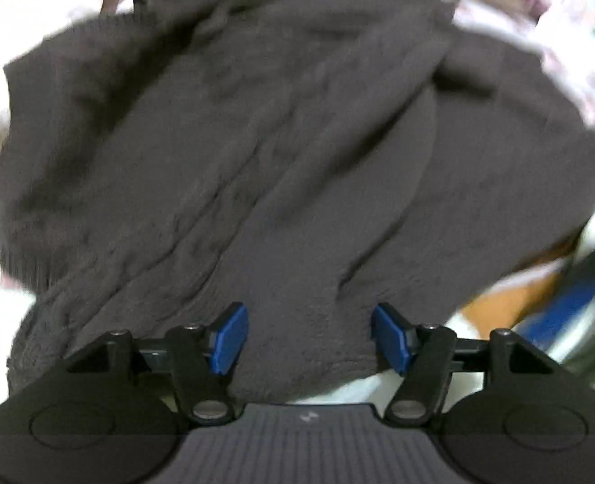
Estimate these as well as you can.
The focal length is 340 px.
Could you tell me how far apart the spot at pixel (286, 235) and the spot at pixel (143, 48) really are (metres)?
About 0.186 metres.

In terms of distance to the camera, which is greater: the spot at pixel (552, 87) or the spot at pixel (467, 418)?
That would be the spot at pixel (552, 87).

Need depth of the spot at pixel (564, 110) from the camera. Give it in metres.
0.360 metres from the camera.

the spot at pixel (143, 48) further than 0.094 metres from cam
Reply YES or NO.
YES

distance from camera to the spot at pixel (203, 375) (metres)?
Around 0.076 metres.

